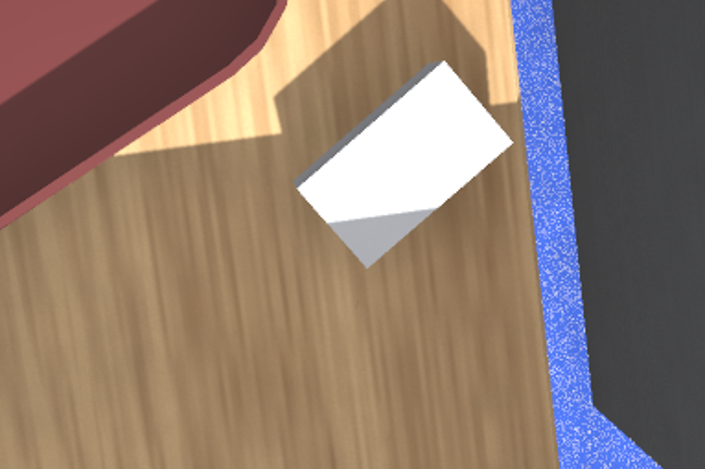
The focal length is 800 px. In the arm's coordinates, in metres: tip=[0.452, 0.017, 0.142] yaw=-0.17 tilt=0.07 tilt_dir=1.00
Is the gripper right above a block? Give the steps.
Block: pixel (402, 162)
Going straight down, the gripper lands at: (274, 222)
Error right in the image: about 0.039 m
Error up in the image: about 0.022 m
Image right, in the arm's axes = (cos(yaw), sin(yaw)) = (cos(-0.17), sin(-0.17)) = (0.986, -0.169)
Image up, in the arm's axes = (-sin(yaw), cos(yaw)) = (0.169, 0.986)
Move = error right * image right + error up * image up = 0.039 * (0.986, -0.169) + 0.022 * (0.169, 0.986) = (0.042, 0.015) m
Goal = tip + move = (0.452, 0.017) + (0.042, 0.015) = (0.494, 0.032) m
Distance to move = sqrt(0.042^2 + 0.015^2) = 0.045 m
Lined up (within 0.02 m)? 0.045 >= 0.02, so no
